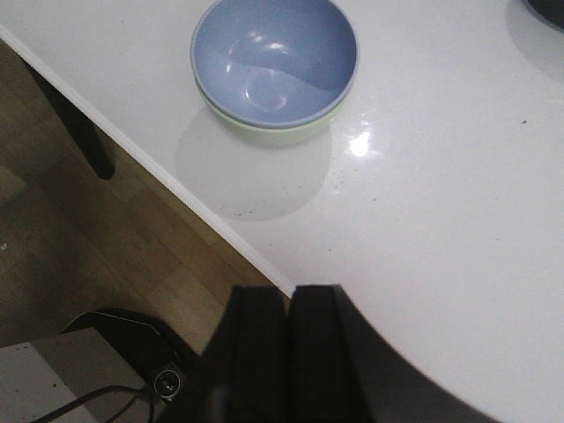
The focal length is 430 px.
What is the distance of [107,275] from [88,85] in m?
0.828

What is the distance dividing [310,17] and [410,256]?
0.221 m

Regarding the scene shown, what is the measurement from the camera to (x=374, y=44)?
45.1 centimetres

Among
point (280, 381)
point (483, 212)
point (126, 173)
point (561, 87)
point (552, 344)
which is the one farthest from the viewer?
point (126, 173)

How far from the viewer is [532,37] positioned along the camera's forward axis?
1.503ft

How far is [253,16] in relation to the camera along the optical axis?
0.384 meters

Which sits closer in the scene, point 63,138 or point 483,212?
point 483,212

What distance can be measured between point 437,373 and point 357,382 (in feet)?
0.913

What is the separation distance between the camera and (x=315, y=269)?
0.350m

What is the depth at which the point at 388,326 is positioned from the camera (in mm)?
331

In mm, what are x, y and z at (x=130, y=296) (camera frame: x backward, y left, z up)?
(-1121, 381, -245)

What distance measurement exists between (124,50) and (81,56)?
4.2 centimetres

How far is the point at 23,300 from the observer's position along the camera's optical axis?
1.116 meters

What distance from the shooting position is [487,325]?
0.332m

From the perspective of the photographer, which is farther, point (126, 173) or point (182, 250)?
point (126, 173)

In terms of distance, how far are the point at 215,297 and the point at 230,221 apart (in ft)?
2.609

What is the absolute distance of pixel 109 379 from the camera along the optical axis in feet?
2.487

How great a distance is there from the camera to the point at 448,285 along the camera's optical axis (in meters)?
0.345

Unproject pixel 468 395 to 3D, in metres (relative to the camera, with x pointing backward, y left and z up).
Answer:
(-0.312, -0.135, -0.138)

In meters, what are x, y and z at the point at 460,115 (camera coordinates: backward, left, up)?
(-0.414, -0.172, 0.082)

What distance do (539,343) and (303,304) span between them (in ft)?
1.001

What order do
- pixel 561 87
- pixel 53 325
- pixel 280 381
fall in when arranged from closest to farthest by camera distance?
pixel 280 381 → pixel 561 87 → pixel 53 325

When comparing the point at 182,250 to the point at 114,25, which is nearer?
the point at 114,25
